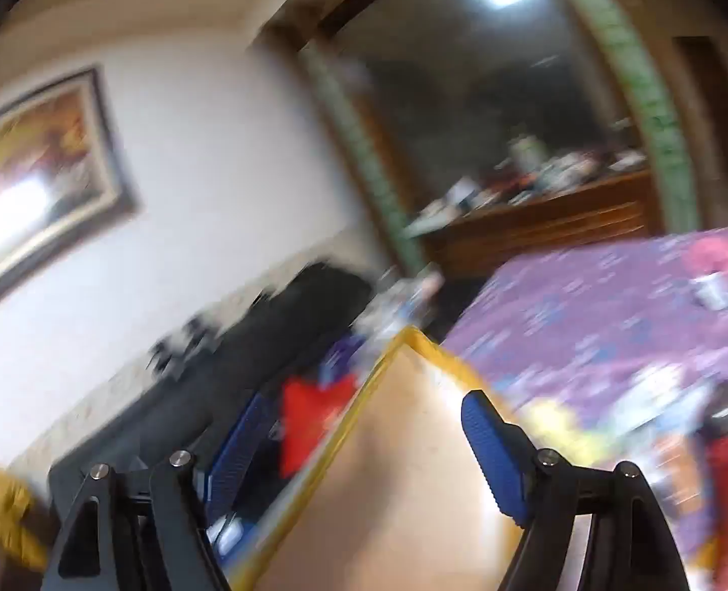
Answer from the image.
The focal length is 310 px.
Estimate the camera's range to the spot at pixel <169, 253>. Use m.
Its depth is about 1.21 metres.

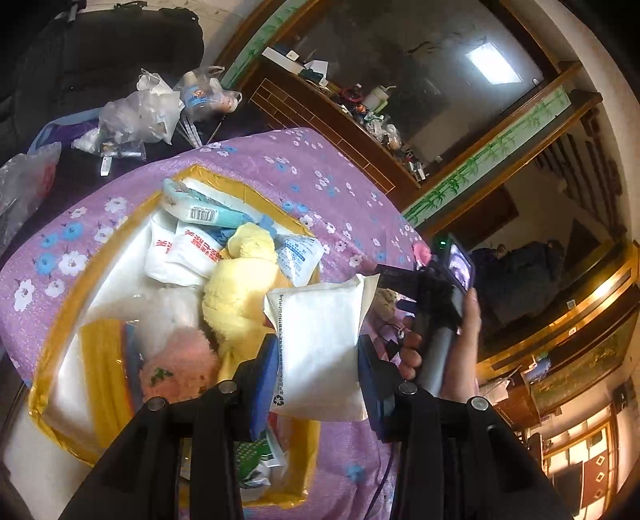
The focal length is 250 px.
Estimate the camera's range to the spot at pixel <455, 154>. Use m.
Its depth is about 1.17 metres.

